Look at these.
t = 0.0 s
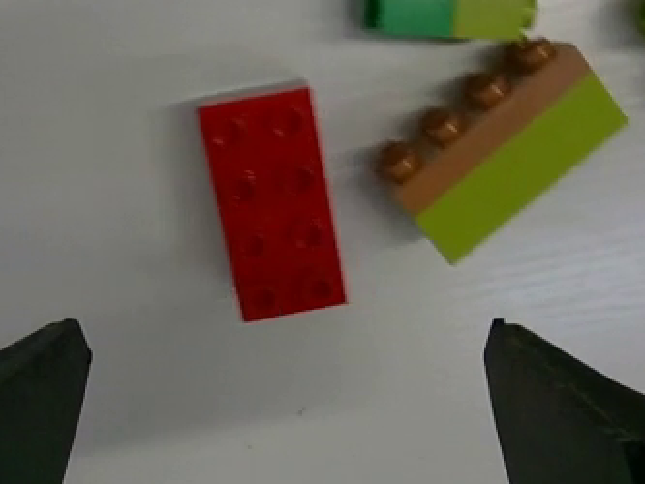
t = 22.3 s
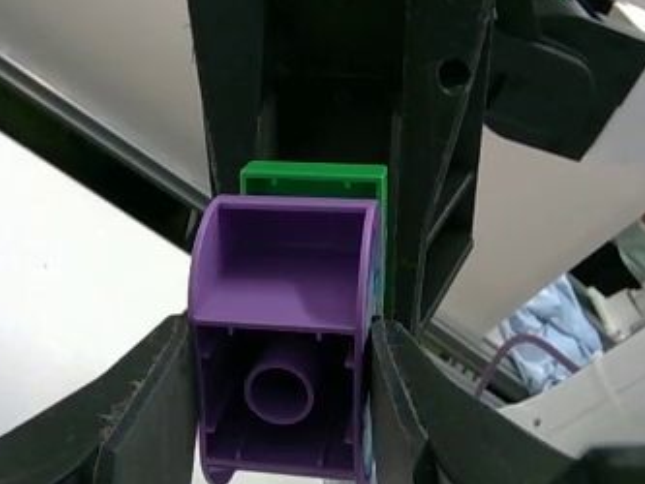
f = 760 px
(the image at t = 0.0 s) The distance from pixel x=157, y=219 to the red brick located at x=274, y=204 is 0.05m.
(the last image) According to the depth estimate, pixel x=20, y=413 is 0.48m from the camera.
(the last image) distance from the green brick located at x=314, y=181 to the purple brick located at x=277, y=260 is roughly 0.02m
